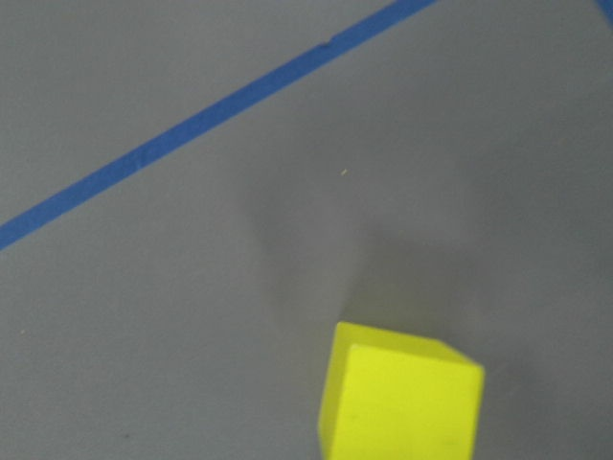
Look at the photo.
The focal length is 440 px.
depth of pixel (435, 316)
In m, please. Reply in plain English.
The estimated depth of pixel (435, 316) from the camera is 0.209 meters.
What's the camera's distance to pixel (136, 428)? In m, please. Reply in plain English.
The scene depth at pixel (136, 428) is 0.203 meters.
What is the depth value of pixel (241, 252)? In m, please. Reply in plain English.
The distance between the lens and pixel (241, 252) is 0.207 meters.
